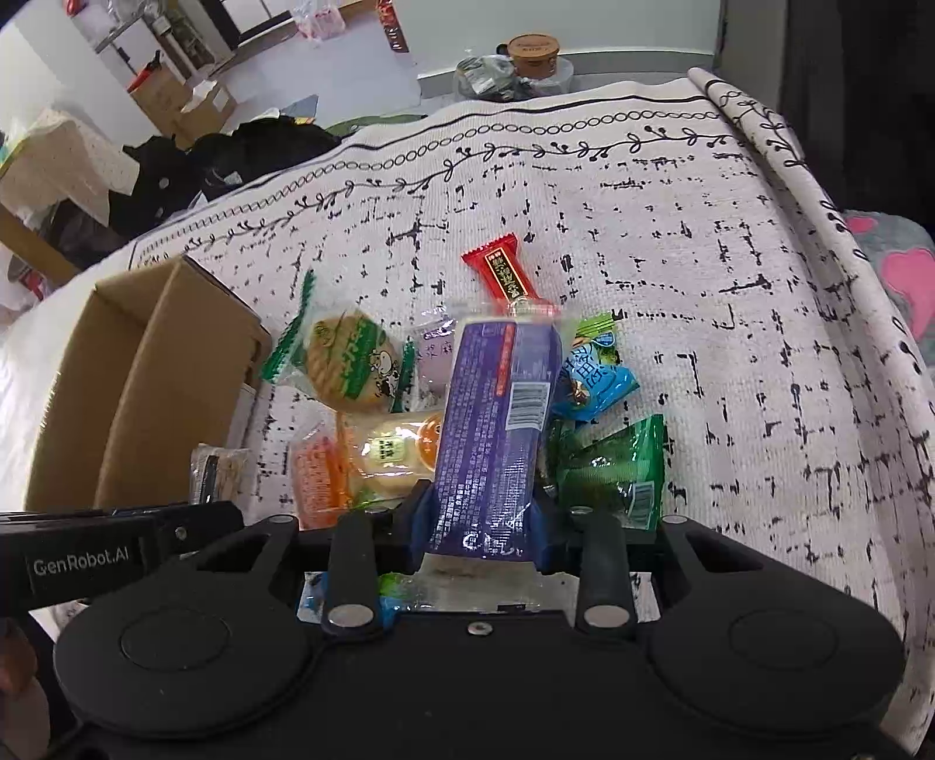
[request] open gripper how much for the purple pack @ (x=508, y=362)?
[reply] 1.3 inches.
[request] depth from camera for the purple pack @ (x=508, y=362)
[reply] 6.1 inches.
